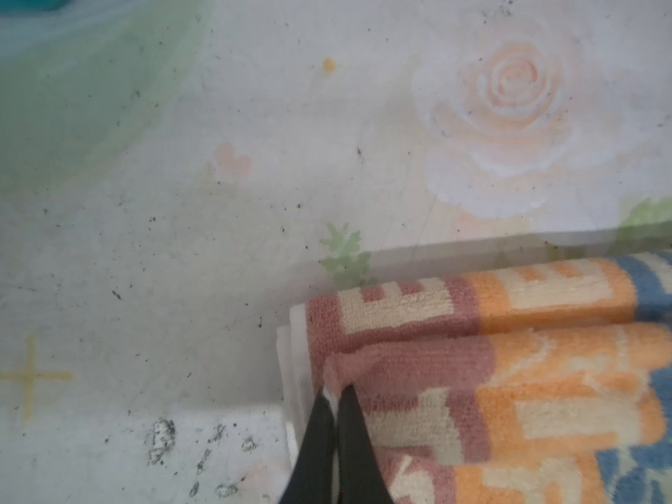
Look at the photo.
From the viewpoint, point <550, 61> is farther than point <389, 373> by approximately 3 cm.
From the viewpoint, point <612, 186> is farther than point <474, 443> by approximately 3 cm.
The vector from point <186, 113> to point <72, 322> has a length of 10 cm.
